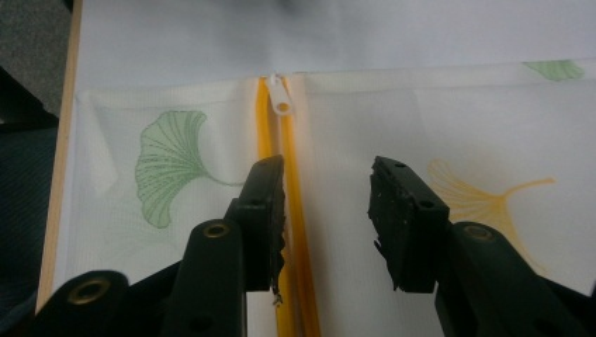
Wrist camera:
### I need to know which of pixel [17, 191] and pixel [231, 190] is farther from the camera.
Pixel [17, 191] is further away.

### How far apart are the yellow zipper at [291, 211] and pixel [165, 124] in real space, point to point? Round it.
Roughly 7 cm.

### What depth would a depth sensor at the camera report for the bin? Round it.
This photo doesn't show any bin.

